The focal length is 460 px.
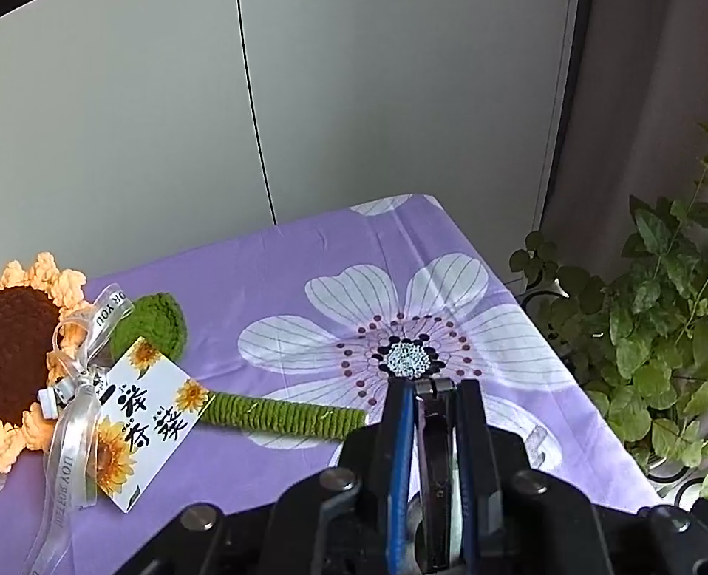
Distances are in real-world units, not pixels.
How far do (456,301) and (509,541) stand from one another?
319mm

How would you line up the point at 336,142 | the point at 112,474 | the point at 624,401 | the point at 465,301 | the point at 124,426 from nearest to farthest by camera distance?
1. the point at 112,474
2. the point at 124,426
3. the point at 465,301
4. the point at 624,401
5. the point at 336,142

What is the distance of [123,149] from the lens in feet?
1.820

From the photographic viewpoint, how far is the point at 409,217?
18.48 inches

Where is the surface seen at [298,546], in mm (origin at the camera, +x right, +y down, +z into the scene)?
(-11, 41, 64)

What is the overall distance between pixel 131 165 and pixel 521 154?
2.185ft

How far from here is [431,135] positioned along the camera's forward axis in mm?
699

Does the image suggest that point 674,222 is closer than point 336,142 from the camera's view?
Yes

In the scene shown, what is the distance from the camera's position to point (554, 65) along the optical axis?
66.1cm

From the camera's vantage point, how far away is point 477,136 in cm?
72.5

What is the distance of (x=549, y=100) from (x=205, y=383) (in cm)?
72.0

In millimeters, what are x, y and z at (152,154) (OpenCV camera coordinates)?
(-290, -181, 576)

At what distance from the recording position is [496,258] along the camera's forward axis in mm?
948

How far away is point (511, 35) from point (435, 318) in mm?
517

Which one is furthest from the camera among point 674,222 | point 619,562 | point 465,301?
point 674,222

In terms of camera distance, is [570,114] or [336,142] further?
[570,114]

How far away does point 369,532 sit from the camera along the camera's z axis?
7.3cm

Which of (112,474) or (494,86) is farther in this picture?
(494,86)

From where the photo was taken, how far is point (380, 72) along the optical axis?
0.603m

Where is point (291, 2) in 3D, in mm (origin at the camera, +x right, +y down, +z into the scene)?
(-96, -360, 498)

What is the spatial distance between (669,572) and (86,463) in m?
0.319

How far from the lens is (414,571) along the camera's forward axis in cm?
13.8

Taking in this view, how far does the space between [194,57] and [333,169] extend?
0.917 ft
